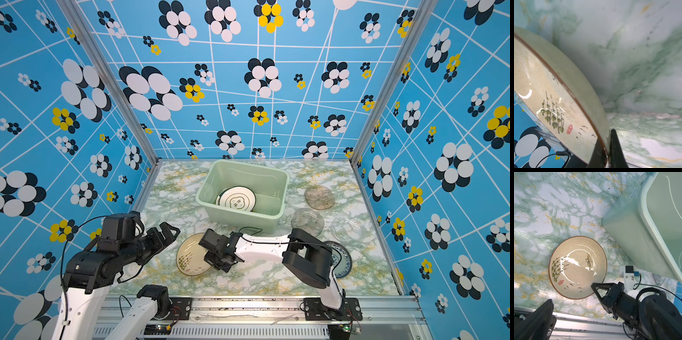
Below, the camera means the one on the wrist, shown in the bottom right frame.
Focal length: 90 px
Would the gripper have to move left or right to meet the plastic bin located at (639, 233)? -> right
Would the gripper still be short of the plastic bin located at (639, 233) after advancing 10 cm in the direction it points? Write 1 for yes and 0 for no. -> 1
